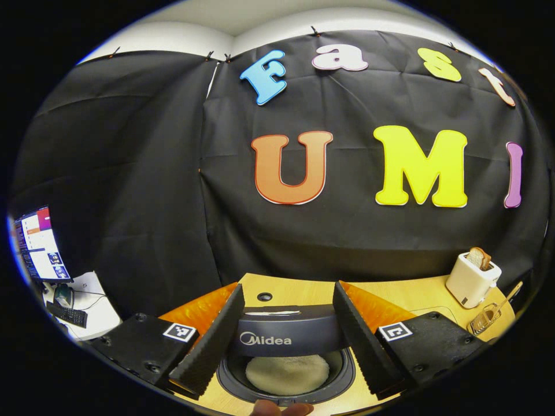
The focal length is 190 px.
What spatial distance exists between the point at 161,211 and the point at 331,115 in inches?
30.39

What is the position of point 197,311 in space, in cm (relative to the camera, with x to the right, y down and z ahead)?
(-5.4, 7.6, 9.3)

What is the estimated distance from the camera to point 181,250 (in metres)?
0.72

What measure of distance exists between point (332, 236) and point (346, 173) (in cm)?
23.8

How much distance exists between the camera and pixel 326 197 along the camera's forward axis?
1.885 feet

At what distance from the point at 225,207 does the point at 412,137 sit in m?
0.75

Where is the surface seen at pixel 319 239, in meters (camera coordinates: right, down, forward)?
(0.143, 0.122, 0.599)

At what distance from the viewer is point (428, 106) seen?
337 mm

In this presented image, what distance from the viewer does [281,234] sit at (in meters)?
0.65

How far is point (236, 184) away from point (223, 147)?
7.62 inches

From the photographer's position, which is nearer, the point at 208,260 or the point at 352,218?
the point at 352,218

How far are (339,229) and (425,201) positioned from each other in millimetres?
307

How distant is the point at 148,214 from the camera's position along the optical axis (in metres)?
0.62

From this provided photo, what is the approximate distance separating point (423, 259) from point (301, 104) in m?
0.78

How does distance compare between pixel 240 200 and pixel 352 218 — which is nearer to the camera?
pixel 352 218

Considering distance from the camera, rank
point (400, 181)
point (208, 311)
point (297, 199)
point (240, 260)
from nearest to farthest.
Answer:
point (208, 311), point (400, 181), point (297, 199), point (240, 260)

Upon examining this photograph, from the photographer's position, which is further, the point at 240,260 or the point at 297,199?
the point at 240,260

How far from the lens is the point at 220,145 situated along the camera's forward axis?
0.71m

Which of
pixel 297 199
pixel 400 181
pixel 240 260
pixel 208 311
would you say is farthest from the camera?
pixel 240 260

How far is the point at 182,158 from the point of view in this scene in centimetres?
69.4

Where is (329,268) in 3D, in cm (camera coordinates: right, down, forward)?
(19.2, 25.7, 62.8)

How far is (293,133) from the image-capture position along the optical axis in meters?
0.60

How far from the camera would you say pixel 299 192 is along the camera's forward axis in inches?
23.96
